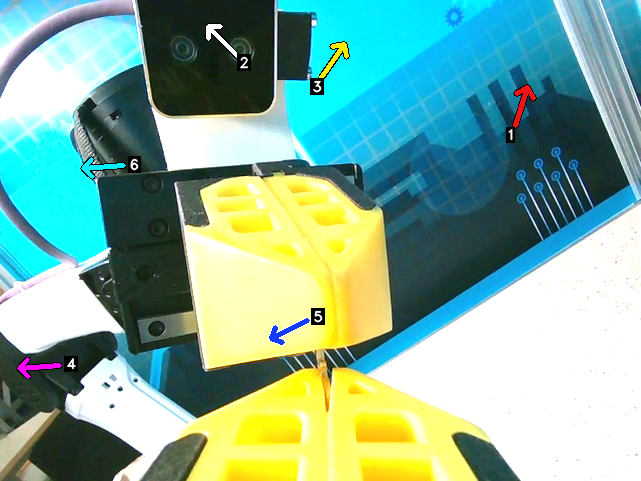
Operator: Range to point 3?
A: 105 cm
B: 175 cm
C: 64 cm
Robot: C: 64 cm
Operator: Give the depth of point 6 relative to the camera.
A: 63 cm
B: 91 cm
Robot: A: 63 cm
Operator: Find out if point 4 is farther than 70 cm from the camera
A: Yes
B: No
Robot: B: No
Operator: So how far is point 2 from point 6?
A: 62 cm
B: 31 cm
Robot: A: 62 cm
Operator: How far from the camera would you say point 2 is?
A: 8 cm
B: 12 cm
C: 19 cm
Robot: B: 12 cm
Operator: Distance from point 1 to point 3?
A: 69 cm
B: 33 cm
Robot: B: 33 cm
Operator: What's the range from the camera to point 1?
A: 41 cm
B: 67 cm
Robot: B: 67 cm
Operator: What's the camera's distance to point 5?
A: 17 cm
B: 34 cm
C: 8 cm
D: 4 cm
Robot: C: 8 cm
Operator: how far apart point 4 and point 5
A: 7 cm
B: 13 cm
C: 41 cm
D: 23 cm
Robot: C: 41 cm
